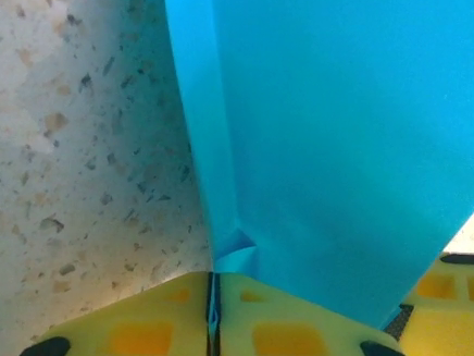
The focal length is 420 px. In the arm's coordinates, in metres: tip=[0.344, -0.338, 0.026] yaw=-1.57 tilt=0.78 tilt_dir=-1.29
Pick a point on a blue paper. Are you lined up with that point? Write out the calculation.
Blue paper: at (362, 23)
Going straight down, the gripper lands at: (176, 267)
Error right in the image: about 0.021 m
Error up in the image: about 0.058 m
Image right, in the arm's axes = (cos(yaw), sin(yaw)) = (cos(-1.57), sin(-1.57)) = (0.001, -1.000)
Image up, in the arm's axes = (-sin(yaw), cos(yaw)) = (1.000, 0.001)
Move = error right * image right + error up * image up = 0.021 * (0.001, -1.000) + 0.058 * (1.000, 0.001) = (0.058, -0.021) m
Target = tip + move = (0.344, -0.338) + (0.058, -0.021) = (0.402, -0.359) m
Length of the move = sqrt(0.058^2 + (-0.021)^2) = 0.062 m
Lined up (within 0.02 m)? 0.062 >= 0.02, so no
